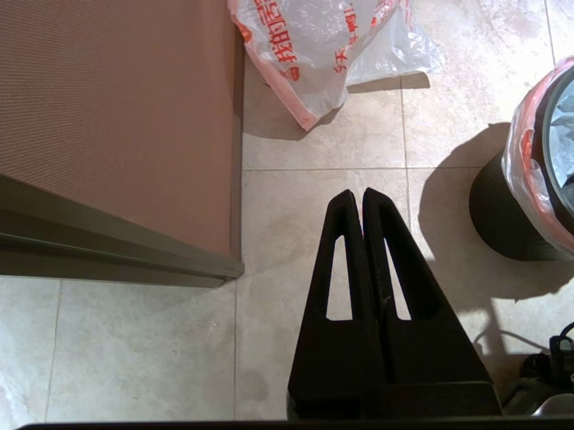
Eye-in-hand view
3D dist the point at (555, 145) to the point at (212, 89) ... 446 mm
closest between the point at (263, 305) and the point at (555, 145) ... the point at (555, 145)
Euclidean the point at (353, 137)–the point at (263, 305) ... 353 mm
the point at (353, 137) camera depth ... 752 mm
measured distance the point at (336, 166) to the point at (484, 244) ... 302 mm
